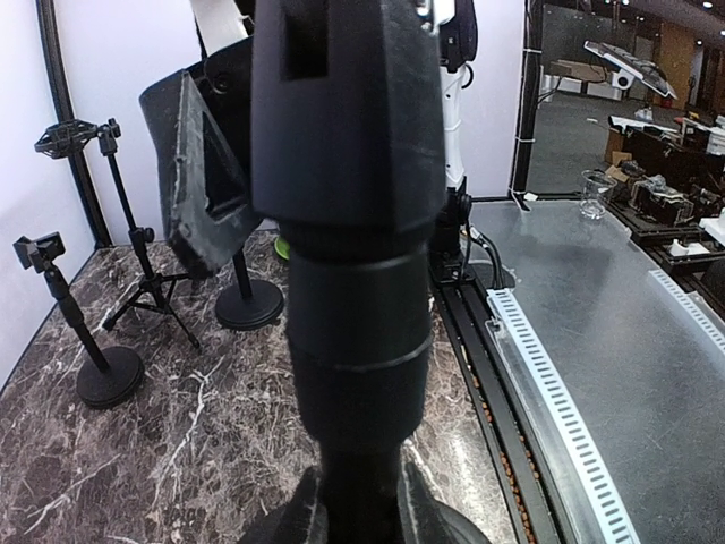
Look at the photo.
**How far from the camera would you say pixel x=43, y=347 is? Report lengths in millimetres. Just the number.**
513

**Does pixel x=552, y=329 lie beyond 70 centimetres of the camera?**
No.

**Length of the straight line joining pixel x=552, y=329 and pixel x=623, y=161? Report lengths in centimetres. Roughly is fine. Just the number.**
330

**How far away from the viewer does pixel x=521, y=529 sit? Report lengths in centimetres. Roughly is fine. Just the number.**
29

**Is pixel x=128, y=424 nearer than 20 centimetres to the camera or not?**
No.

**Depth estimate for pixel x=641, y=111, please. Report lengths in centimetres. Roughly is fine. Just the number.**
380

